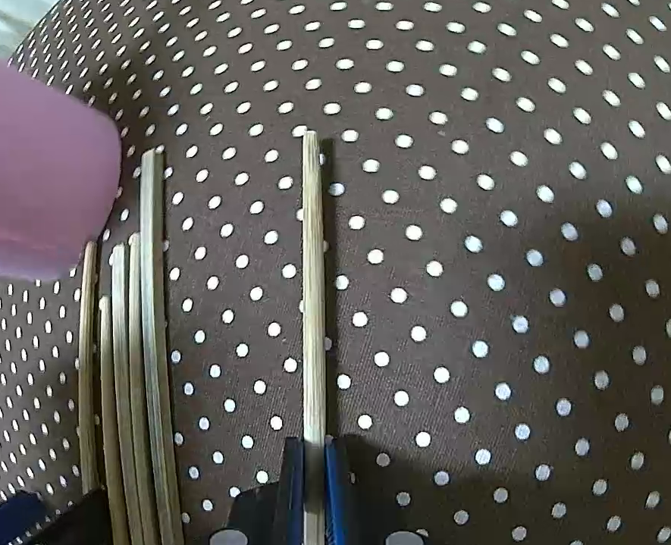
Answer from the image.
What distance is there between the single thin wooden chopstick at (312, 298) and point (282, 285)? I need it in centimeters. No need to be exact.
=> about 1 cm
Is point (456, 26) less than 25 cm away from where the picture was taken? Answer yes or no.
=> yes
